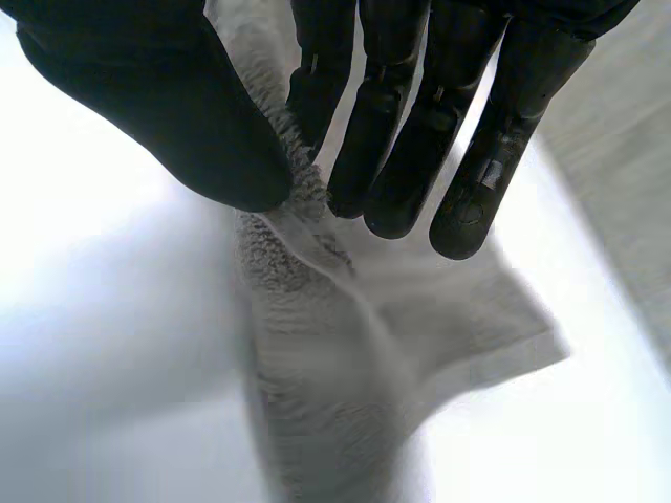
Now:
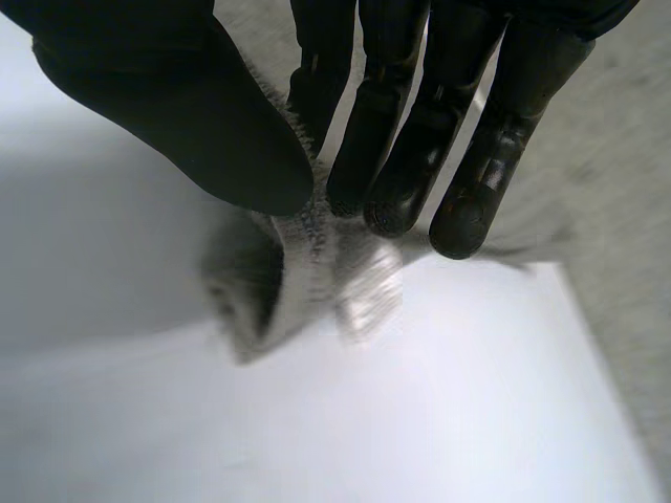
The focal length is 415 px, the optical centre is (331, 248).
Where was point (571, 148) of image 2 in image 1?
[664, 247]
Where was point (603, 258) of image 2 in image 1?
out of view
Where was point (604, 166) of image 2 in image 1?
out of view
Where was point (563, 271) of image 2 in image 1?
[666, 376]
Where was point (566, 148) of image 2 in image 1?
[658, 247]
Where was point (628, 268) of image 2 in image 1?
out of view
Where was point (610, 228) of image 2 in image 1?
out of view
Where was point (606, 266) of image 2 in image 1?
out of view
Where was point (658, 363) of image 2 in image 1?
out of view
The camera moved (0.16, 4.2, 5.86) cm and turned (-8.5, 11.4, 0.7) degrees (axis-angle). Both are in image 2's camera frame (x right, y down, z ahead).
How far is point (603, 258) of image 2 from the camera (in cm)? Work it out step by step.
In image 1: out of view, so can't triangulate
Depth ≈ 53.4 cm
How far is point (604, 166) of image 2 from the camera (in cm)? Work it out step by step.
In image 1: out of view, so can't triangulate
Depth ≈ 52.2 cm
